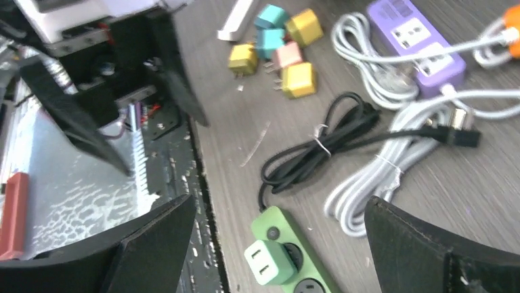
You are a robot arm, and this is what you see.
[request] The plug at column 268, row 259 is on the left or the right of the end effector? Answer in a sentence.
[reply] To line up with the plug at column 268, row 259, the gripper must shift left.
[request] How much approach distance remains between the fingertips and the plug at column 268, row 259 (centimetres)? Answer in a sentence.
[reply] Projected onto the approach axis, the distance from the fingertips to the plug at column 268, row 259 comes to 3.1 centimeters.
